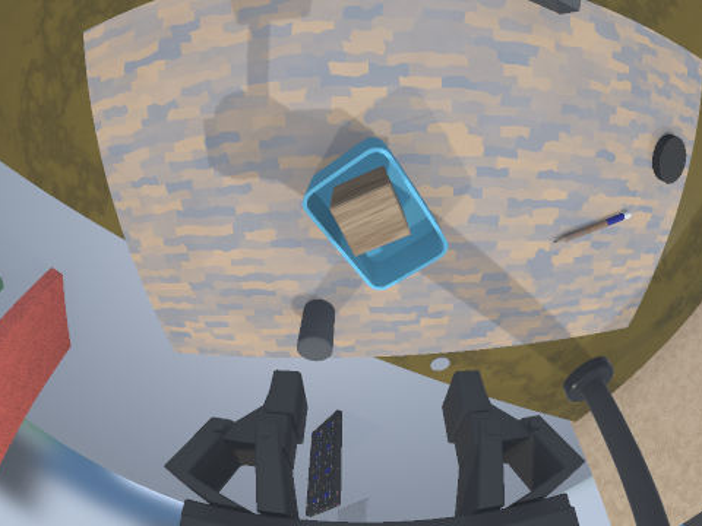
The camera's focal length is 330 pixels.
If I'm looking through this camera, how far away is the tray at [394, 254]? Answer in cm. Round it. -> approx. 28 cm
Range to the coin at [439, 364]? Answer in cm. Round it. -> approx. 37 cm
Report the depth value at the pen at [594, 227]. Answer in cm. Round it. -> approx. 26 cm
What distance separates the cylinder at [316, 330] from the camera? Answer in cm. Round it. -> approx. 28 cm
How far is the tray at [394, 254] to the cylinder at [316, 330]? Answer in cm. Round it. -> approx. 9 cm
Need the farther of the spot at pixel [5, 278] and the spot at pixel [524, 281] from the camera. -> the spot at pixel [5, 278]
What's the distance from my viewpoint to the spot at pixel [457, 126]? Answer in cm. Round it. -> approx. 23 cm
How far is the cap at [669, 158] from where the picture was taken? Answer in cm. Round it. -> approx. 21 cm
